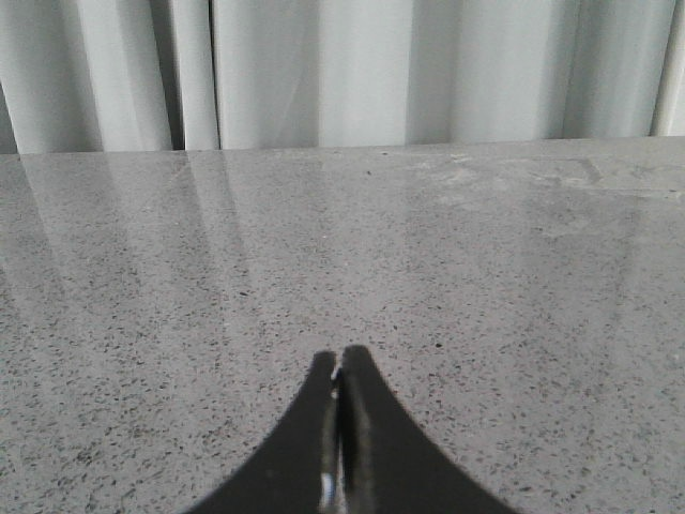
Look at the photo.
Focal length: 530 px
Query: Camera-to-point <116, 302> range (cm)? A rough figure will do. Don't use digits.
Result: Thirty-three centimetres
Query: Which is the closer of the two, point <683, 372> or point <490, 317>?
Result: Point <683, 372>
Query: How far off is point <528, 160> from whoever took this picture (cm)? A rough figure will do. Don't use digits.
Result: Fifty-seven centimetres
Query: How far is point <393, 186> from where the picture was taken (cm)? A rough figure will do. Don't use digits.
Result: Fifty-one centimetres
